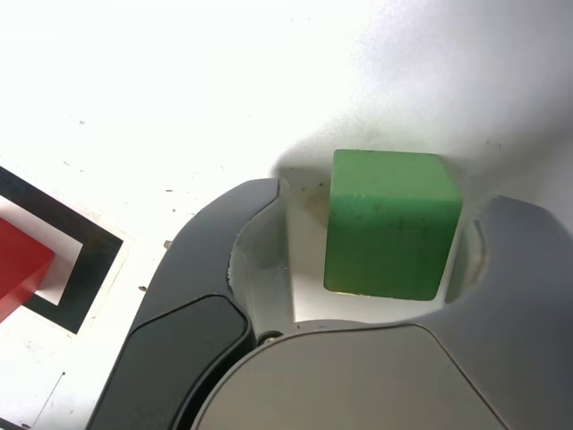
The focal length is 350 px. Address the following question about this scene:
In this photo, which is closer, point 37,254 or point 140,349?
point 140,349

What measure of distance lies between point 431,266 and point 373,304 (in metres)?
0.071

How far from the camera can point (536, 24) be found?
110 mm

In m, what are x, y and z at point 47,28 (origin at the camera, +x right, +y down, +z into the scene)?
(-0.092, -0.073, 0.135)

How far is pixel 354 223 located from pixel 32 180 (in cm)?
16.3

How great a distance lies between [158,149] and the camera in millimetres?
153

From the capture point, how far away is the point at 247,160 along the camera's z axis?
0.488 feet

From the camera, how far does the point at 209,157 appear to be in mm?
151

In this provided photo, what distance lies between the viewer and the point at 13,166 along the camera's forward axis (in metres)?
0.171

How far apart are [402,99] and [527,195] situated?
64 millimetres

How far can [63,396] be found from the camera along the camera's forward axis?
0.898ft

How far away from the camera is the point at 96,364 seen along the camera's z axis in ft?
0.800

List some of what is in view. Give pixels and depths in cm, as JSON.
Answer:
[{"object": "red cube", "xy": [18, 263], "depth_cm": 17.9}, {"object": "green cube", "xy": [389, 225], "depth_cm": 10.5}]

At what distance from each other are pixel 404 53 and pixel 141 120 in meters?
0.107

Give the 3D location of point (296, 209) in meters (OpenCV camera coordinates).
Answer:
(0.006, -0.003, 0.156)

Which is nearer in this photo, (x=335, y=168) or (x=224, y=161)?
(x=335, y=168)

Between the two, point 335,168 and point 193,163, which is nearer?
point 335,168

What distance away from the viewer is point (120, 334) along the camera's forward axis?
0.222 meters
